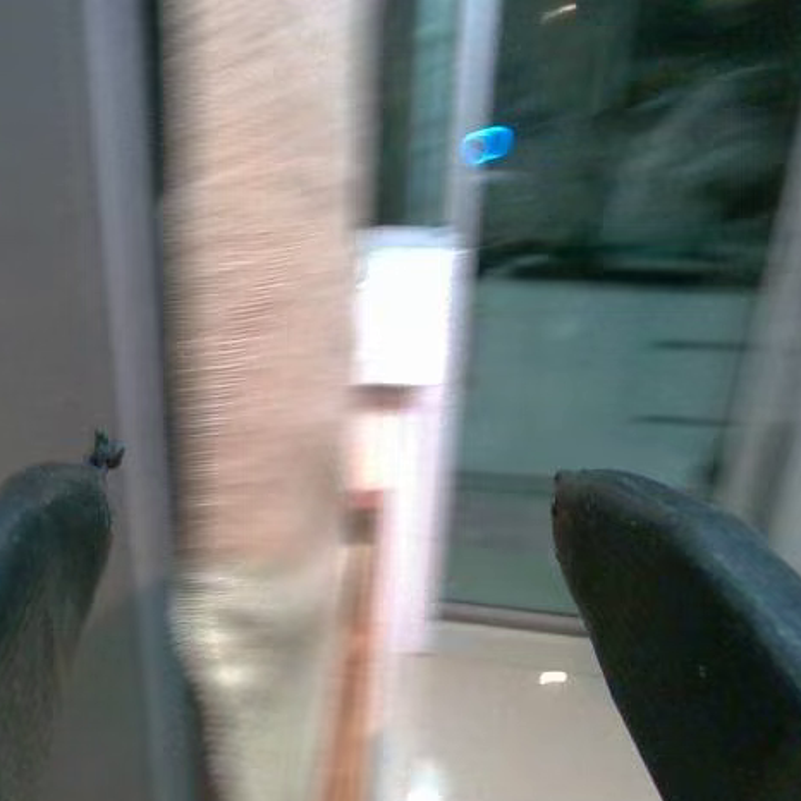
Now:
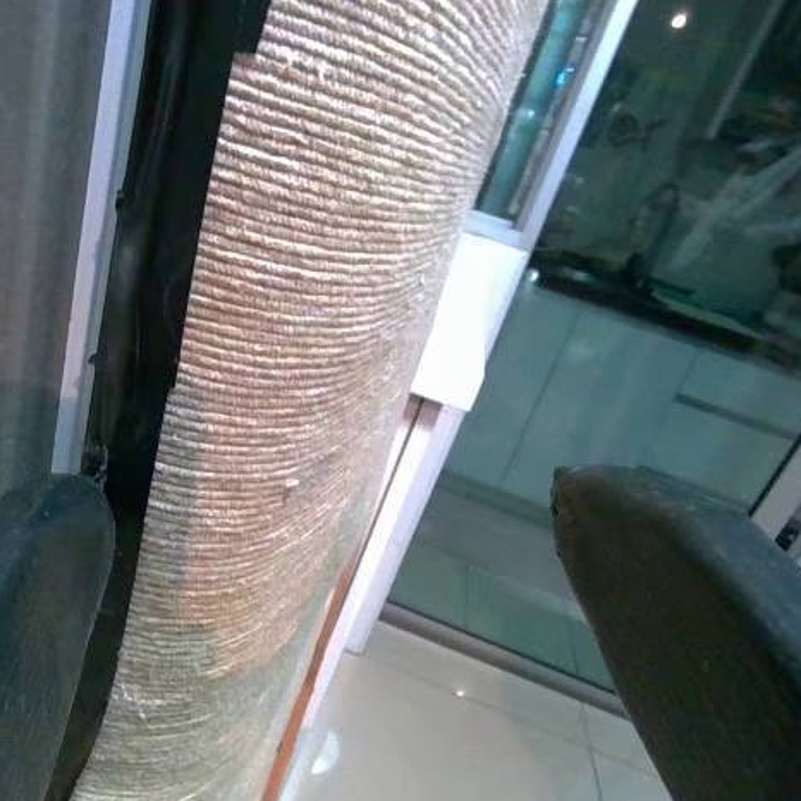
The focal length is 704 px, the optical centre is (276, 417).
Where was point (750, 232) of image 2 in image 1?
[674, 178]
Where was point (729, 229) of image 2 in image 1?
[655, 181]
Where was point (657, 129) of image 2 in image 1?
[564, 115]
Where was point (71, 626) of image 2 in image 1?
on the gripper
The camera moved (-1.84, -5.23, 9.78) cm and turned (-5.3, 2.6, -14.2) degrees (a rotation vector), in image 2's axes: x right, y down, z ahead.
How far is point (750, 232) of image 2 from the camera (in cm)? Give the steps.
Match in image 1: (674, 178)
Lens distortion: small
Corrected for the turn = (674, 178) rotated by (5.3, -2.6, 14.2) degrees = (698, 214)
Disparity in x = 698 - 750 = -52 px
Pixels from centre = 698 - 276 = 422 px
Depth = (focal length * move right - pixels from centre * move ahead) / disparity = (704 * (-1.84) - 422 * 9.78) / (-52) = (-1295.36 - 4127.16) / (-52) = -5422.52 / (-52) = 104.3 cm
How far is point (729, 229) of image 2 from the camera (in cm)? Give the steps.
Match in image 1: (655, 181)
Lens distortion: small
Corrected for the turn = (655, 181) rotated by (5.3, -2.6, 14.2) degrees = (679, 212)
Disparity in x = 679 - 729 = -50 px
Pixels from centre = 679 - 276 = 403 px
Depth = (focal length * move right - pixels from centre * move ahead) / disparity = (704 * (-1.84) - 403 * 9.78) / (-50) = (-1295.36 - 3941.34) / (-50) = -5236.7 / (-50) = 104.7 cm
